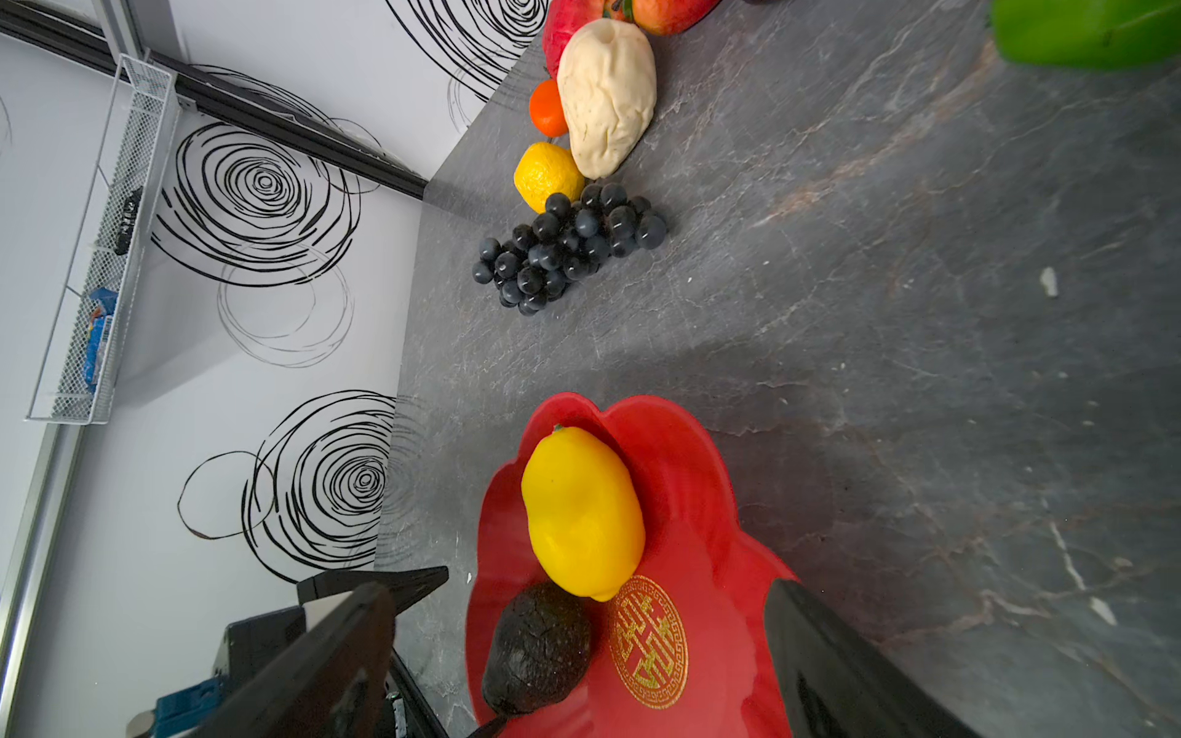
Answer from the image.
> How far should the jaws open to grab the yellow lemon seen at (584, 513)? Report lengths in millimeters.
~62 millimeters
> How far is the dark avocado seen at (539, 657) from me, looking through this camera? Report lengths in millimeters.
~232 millimeters
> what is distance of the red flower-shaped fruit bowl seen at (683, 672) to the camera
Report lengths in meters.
~0.209 meters
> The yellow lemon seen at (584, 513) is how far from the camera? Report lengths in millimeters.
~201 millimeters
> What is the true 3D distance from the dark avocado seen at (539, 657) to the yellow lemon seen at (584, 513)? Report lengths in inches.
~3.7 inches
